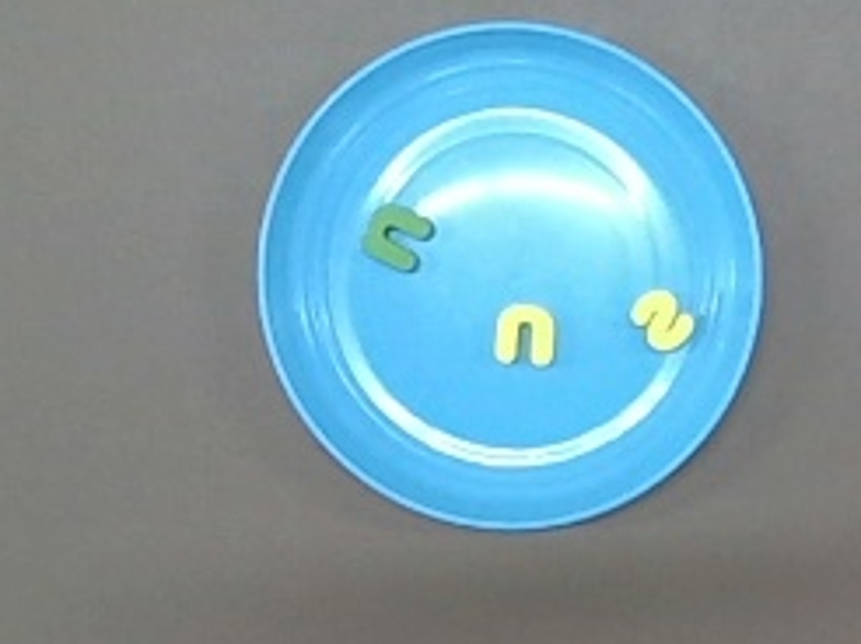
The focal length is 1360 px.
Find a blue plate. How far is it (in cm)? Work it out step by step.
Location: (512, 113)
Edges: (257, 278), (764, 278)
Size in the image = 764 - 257 = 507 px
Actual size ~ 20.0 cm
Depth = focal length * actual size / size in the image = 1360 * 20.0 / 507 = 53.6 cm
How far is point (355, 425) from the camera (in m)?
0.547
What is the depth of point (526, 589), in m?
0.570
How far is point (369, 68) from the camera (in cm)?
52.2
